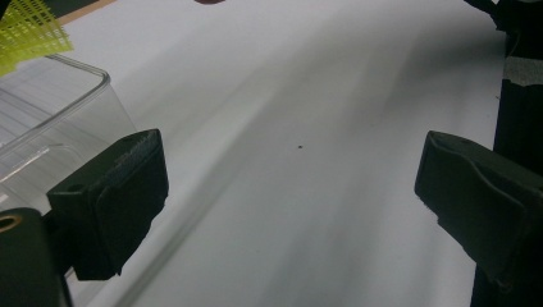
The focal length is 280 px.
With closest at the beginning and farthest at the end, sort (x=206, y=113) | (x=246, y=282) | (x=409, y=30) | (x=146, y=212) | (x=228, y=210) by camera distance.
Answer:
(x=146, y=212) → (x=246, y=282) → (x=228, y=210) → (x=206, y=113) → (x=409, y=30)

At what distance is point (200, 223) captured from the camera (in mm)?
163

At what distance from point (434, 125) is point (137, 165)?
200mm

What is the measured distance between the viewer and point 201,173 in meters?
0.19

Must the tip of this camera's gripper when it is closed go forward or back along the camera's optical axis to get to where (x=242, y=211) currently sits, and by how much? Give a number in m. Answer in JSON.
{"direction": "forward", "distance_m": 0.054}

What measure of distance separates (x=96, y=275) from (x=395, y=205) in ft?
0.48

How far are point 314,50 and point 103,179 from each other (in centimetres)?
25.9

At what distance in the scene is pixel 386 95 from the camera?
228 mm

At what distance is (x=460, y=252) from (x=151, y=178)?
0.15m

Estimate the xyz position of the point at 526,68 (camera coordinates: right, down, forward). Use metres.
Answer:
(0.221, -0.074, 0.239)

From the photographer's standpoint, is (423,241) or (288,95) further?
(288,95)

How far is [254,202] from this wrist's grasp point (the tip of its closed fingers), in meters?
0.07

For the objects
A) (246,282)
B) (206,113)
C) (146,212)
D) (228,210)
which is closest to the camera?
(146,212)

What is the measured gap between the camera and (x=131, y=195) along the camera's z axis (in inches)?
2.91

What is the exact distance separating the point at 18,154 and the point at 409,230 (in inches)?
7.22

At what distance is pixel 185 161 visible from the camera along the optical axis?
196mm

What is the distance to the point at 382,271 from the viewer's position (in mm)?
137

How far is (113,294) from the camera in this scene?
0.14 meters

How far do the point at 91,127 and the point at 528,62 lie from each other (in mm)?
339

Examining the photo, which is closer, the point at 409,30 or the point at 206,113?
the point at 206,113

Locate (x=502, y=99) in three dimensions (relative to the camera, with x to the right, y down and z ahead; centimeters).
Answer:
(18.0, -4.3, 21.5)

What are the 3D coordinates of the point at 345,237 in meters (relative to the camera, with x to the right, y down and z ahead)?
(0.040, 0.045, 0.150)

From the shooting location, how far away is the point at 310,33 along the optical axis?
0.31m

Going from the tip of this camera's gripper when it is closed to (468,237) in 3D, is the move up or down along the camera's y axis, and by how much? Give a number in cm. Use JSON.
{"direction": "down", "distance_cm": 2.0}

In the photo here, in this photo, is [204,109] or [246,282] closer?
[246,282]

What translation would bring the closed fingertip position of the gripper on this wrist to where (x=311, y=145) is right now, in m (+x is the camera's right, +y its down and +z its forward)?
(0.019, -0.008, 0.085)

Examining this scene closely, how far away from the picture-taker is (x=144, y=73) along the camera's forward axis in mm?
278
